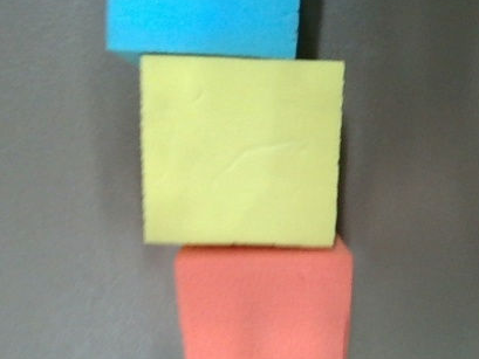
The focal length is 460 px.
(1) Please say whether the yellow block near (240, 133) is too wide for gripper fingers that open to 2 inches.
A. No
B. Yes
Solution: B
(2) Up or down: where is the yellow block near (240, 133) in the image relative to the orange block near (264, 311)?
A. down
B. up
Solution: B
